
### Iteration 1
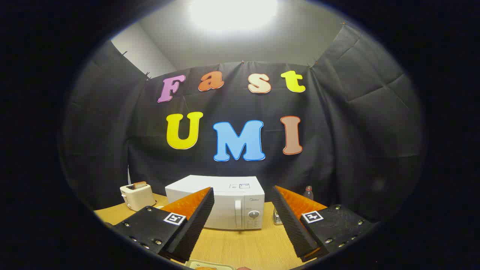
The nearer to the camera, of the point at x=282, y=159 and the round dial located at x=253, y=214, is the round dial located at x=253, y=214.

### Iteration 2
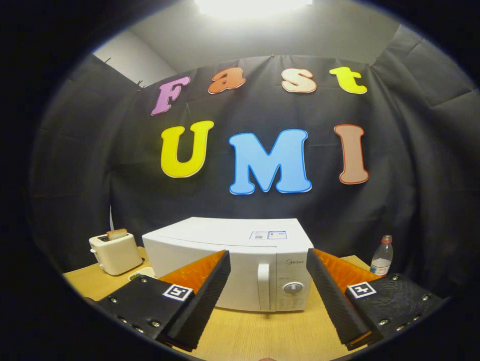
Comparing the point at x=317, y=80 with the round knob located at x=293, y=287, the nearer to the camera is the round knob located at x=293, y=287.
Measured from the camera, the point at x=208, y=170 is 29 inches away.
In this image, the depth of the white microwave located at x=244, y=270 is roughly 10 inches.
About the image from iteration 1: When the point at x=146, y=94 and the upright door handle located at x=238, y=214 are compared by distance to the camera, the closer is the upright door handle located at x=238, y=214.

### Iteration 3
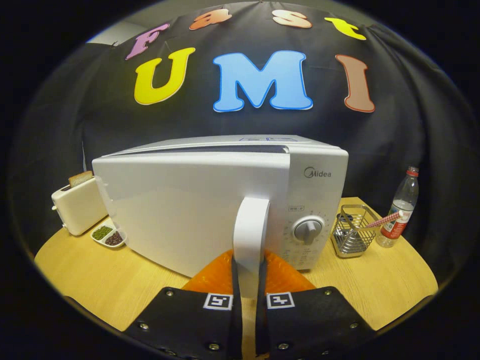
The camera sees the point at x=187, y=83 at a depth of 20 inches.
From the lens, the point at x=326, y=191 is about 6 inches away.
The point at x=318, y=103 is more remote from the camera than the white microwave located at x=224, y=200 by 12 inches.
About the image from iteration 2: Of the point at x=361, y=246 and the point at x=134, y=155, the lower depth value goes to the point at x=361, y=246.
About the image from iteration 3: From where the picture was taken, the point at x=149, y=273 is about 9 inches away.
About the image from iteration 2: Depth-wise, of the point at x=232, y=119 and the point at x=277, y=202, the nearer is the point at x=277, y=202.
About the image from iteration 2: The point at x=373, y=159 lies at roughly 20 inches from the camera.
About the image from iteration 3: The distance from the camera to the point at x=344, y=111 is 17 inches.
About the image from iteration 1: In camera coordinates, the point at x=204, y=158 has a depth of 31 inches.
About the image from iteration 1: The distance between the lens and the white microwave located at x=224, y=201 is 15 inches.
